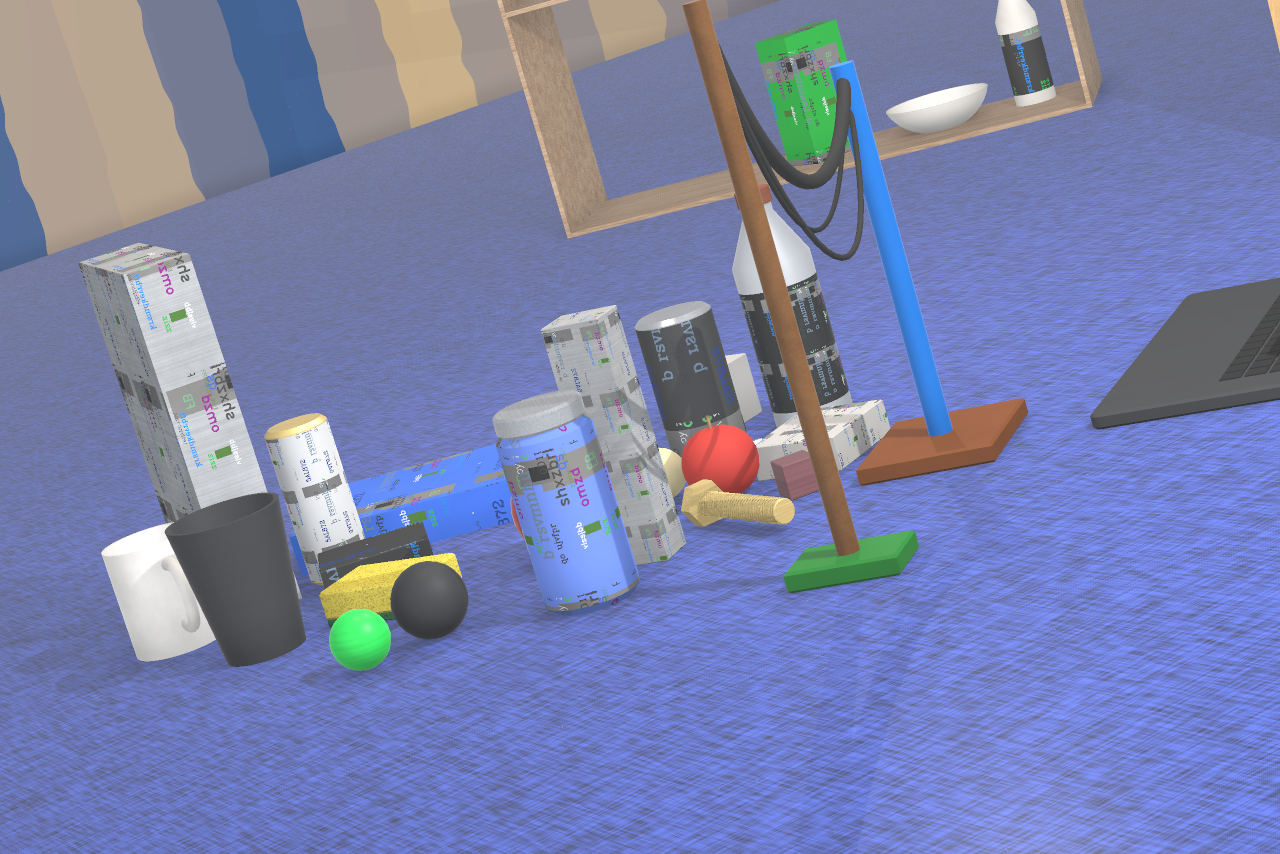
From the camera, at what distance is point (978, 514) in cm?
194.1

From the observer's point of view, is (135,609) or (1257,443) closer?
(1257,443)

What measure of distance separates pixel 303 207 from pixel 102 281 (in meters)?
2.82

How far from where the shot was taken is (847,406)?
7.347 ft

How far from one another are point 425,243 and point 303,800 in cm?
243.1

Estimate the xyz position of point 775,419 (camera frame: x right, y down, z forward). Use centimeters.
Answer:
(11.4, -0.6, 235.6)

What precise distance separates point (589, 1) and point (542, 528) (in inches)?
171.00

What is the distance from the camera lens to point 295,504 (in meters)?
2.26

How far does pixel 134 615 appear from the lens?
2.20 metres

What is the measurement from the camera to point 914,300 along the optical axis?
2.10m

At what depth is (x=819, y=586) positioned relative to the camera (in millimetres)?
1876

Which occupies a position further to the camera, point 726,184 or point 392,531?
point 726,184

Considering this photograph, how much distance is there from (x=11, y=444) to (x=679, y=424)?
4.493 feet

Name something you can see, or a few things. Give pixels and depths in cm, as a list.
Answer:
- mug (155,596): 218.6 cm
- box (172,378): 220.1 cm

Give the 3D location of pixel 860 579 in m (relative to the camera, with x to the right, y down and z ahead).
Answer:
(0.147, 0.102, 1.864)

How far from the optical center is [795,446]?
217.6 centimetres

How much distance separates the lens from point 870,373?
2460 millimetres
